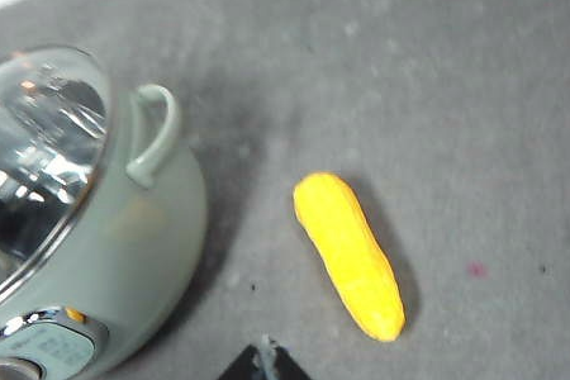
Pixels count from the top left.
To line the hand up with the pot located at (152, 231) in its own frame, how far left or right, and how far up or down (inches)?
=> 3.1 inches left, then 2.3 inches down
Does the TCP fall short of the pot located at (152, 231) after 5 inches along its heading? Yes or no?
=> yes
